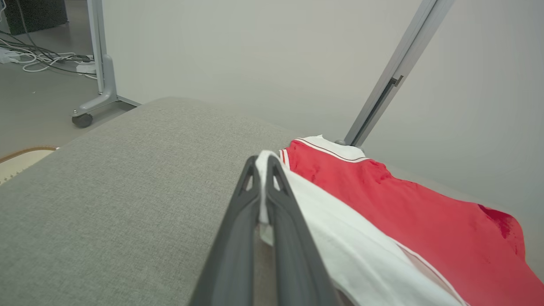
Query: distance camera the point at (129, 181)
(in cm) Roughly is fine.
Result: approx. 26 cm
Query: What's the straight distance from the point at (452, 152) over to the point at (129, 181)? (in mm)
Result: approx. 901 mm
